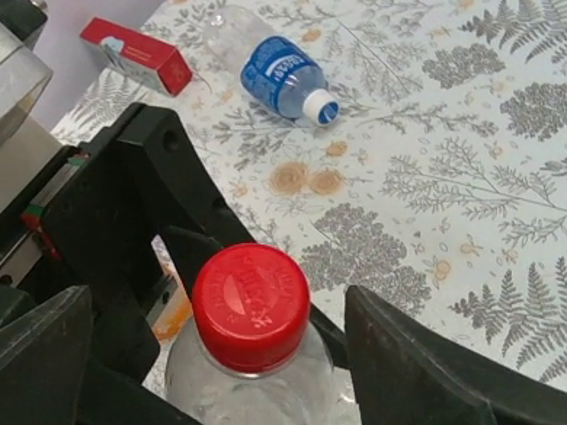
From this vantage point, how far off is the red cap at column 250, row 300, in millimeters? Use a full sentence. The z-distance from the camera to the red cap at column 250, row 300 is 145 millimeters.
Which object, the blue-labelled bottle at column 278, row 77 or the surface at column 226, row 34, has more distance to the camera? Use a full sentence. Depth comparison of the blue-labelled bottle at column 278, row 77 and the surface at column 226, row 34: the farther is the surface at column 226, row 34.
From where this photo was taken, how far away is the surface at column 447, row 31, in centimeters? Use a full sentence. The range from the camera to the surface at column 447, row 31 is 60.6 centimeters.
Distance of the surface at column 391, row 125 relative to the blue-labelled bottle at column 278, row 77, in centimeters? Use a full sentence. The distance of the blue-labelled bottle at column 278, row 77 from the surface at column 391, row 125 is about 12.0 centimeters.
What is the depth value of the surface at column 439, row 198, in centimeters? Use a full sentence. The z-distance from the camera to the surface at column 439, row 198 is 51.2 centimeters.
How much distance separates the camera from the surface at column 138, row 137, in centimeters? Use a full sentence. The range from the camera to the surface at column 138, row 137 is 18.6 centimeters.
